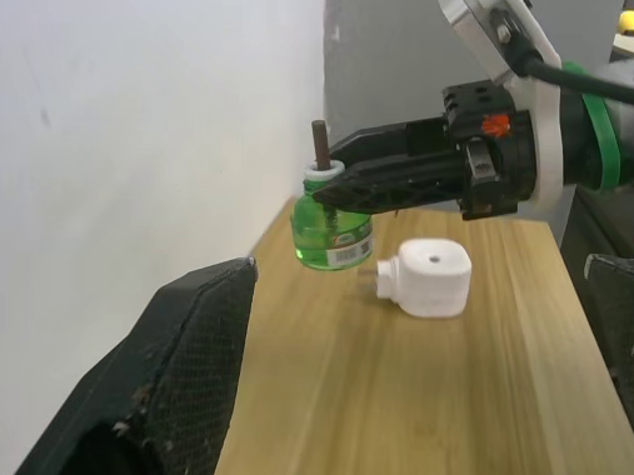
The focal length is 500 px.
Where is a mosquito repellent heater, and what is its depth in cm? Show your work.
Pixel: (423, 276)
Opposite edges: (375, 278), (470, 278)
Size in pixels = 470 - 375 = 95 px
Real size: about 7.3 cm
Depth = focal length * real size / size in pixels = 500 * 7.3 / 95 = 38.4 cm
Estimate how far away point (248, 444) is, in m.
0.28
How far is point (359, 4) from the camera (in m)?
0.65
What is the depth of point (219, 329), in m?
0.08
